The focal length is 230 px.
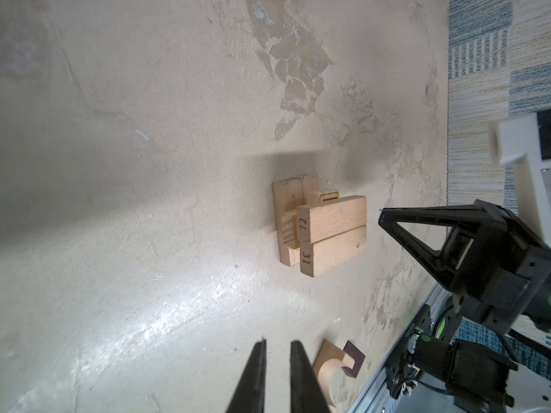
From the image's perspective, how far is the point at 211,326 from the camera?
188 millimetres

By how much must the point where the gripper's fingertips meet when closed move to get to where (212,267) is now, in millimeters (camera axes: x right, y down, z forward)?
(-50, -3, 88)

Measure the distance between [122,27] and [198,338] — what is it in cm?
20.1

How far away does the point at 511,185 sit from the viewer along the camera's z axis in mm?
521

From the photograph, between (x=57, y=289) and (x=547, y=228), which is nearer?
(x=57, y=289)

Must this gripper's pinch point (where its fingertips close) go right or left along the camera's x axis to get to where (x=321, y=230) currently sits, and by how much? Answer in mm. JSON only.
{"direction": "right", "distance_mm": 34}

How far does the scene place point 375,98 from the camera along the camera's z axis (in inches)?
12.49

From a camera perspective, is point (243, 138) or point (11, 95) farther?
point (243, 138)

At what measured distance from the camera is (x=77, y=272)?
13.2cm

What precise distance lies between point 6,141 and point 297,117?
0.20 m

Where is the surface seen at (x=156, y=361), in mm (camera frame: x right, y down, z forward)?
(-81, 99, 164)

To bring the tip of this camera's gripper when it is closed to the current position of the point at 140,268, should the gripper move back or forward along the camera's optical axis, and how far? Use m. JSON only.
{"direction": "forward", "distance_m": 0.056}

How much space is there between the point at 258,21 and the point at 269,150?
0.326 feet

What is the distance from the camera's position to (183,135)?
6.33 inches

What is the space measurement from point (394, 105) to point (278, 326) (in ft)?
1.12

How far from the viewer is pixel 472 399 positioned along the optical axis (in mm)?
350

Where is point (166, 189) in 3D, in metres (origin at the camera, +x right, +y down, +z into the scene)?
(-0.073, -0.011, 0.157)

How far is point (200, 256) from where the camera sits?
0.579 ft

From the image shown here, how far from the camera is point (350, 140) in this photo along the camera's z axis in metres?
0.29

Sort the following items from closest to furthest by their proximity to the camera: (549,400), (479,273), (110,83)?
1. (110,83)
2. (479,273)
3. (549,400)

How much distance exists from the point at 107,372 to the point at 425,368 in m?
0.49

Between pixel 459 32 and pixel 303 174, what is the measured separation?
0.60 metres

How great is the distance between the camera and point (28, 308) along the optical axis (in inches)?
4.78

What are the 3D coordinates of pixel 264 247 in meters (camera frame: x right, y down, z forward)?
(-0.010, 0.035, 0.215)

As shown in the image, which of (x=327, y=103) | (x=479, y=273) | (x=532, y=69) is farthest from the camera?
(x=532, y=69)

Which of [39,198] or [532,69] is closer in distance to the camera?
[39,198]

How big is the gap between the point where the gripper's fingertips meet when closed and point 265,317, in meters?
0.14
